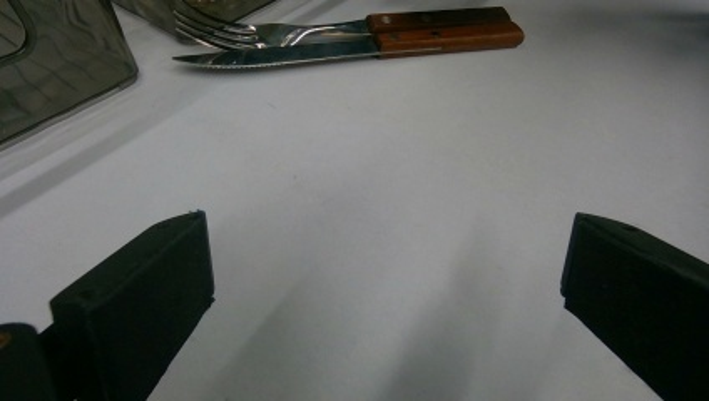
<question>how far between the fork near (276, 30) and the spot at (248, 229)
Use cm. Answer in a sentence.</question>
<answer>The spot at (248, 229) lies at a distance from the fork near (276, 30) of about 12.9 centimetres.</answer>
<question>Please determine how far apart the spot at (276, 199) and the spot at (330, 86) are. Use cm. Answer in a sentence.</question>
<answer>The vector from the spot at (276, 199) to the spot at (330, 86) has a length of 7.7 centimetres.</answer>
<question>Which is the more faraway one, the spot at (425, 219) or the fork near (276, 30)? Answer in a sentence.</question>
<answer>Of the spot at (425, 219) and the fork near (276, 30), the one with the larger depth is the fork near (276, 30).</answer>
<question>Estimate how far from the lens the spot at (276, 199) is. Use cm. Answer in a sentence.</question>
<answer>The spot at (276, 199) sits 14.5 centimetres from the camera.</answer>
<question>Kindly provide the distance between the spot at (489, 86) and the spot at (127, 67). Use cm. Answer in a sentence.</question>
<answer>The spot at (489, 86) and the spot at (127, 67) are 18.7 centimetres apart.</answer>
